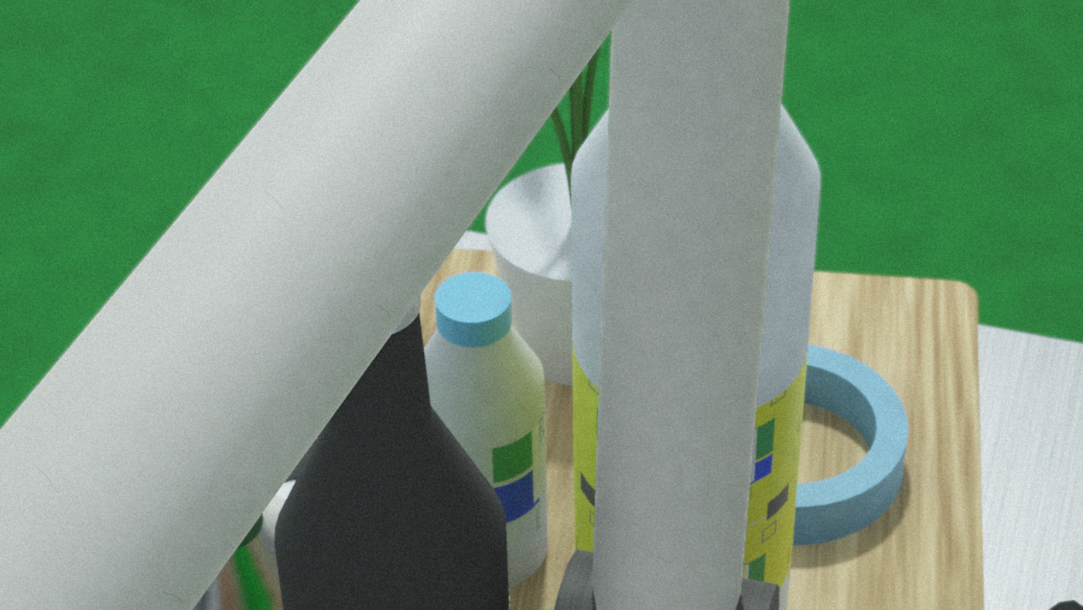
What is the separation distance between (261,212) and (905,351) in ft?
2.264

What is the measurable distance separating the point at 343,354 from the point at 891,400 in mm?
623

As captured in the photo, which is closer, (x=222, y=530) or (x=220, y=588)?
(x=222, y=530)

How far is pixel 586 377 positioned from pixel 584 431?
0.099 ft

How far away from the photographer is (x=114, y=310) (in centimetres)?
44.3

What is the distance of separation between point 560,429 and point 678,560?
345 millimetres

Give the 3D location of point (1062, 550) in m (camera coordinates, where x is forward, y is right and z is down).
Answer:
(1.011, 0.223, 0.105)

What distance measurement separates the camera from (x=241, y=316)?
43.9cm

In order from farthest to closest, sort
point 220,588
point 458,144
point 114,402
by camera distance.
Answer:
point 220,588 → point 458,144 → point 114,402

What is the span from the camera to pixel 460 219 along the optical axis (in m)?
0.487

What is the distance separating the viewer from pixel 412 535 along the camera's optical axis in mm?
737

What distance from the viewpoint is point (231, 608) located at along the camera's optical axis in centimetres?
87.9

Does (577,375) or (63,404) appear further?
(577,375)

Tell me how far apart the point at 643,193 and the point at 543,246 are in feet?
1.288

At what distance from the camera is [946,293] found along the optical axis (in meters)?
1.136

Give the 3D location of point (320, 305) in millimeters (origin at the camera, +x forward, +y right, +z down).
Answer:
(450, -42, 0)

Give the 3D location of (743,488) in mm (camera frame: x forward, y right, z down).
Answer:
(727, 62, 57)

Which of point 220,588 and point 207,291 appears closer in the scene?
point 207,291

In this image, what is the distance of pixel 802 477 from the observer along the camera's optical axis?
104.6cm

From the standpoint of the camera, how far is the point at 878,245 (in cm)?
227.2

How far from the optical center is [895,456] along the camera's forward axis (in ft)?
3.349

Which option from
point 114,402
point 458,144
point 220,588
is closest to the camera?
point 114,402

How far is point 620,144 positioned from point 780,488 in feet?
0.903
